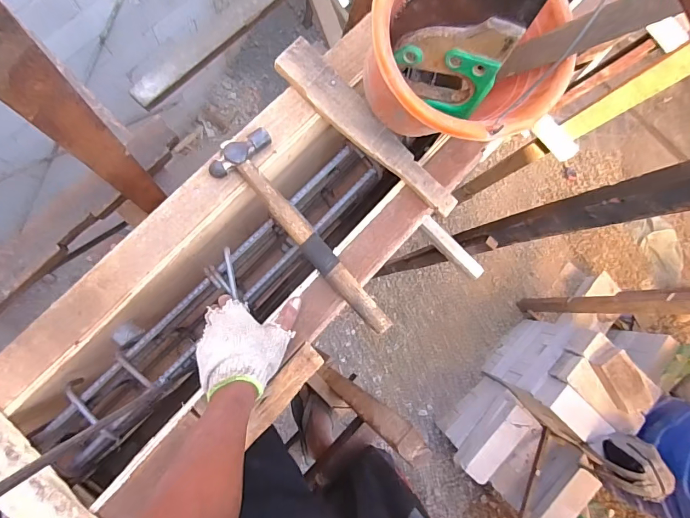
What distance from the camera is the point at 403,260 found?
1.82 meters

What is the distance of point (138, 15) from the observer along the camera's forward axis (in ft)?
7.42

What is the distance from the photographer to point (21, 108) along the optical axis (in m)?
0.38

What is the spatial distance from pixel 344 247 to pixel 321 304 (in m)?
0.09

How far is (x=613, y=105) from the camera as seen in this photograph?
3.957 feet

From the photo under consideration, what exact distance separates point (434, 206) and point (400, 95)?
0.718ft

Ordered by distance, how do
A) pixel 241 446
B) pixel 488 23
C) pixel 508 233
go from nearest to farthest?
pixel 488 23 → pixel 241 446 → pixel 508 233

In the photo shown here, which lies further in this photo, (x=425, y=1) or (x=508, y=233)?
(x=508, y=233)

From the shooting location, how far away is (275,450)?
72.1 cm

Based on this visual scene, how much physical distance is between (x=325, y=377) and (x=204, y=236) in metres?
0.74

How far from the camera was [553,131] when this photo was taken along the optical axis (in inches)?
55.38

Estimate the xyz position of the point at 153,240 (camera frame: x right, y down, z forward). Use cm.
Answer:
(-26.1, -2.6, 55.2)

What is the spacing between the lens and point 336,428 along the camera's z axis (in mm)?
1203

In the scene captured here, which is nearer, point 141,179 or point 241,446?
point 241,446

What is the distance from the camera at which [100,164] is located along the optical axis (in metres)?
0.54

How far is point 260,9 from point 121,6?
78.5 cm

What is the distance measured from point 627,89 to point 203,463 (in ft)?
4.55

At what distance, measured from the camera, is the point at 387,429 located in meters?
0.70

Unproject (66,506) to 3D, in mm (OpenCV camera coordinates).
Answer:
(-331, 293, 481)

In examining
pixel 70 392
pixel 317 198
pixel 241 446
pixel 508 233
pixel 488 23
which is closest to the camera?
pixel 488 23

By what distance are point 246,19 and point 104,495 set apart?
2.07 m

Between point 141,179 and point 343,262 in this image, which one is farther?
point 141,179

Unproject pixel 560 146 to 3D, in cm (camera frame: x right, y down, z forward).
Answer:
(74.4, -38.8, 139.7)
